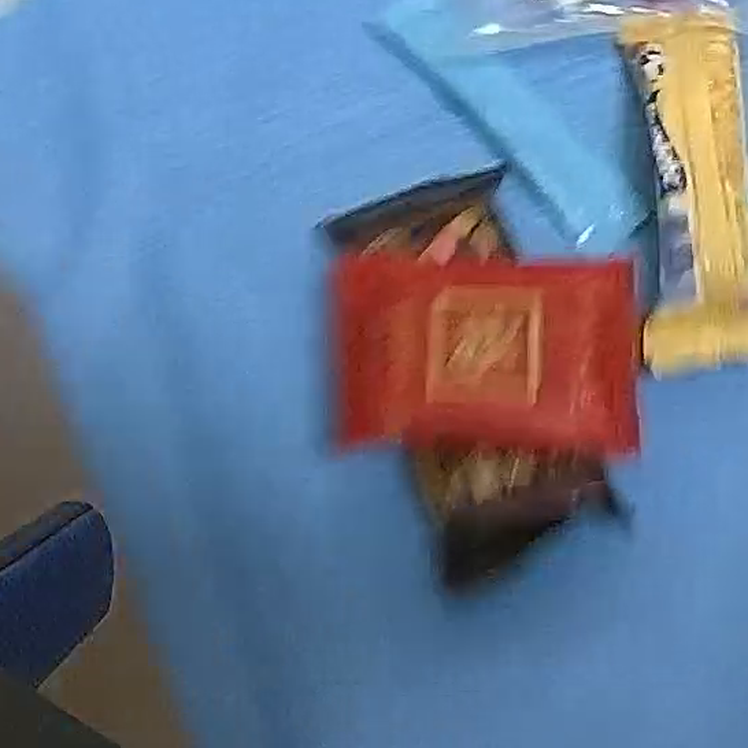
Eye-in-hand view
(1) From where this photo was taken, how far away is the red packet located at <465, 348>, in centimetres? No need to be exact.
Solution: approximately 26 centimetres
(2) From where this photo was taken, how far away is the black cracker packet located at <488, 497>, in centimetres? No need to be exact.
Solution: approximately 26 centimetres
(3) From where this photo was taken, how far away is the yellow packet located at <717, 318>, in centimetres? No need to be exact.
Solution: approximately 27 centimetres
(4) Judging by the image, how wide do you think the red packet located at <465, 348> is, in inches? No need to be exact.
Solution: approximately 2 inches
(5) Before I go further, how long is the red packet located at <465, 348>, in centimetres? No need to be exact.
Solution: approximately 8 centimetres
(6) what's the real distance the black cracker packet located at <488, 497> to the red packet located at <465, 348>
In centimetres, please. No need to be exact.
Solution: approximately 4 centimetres
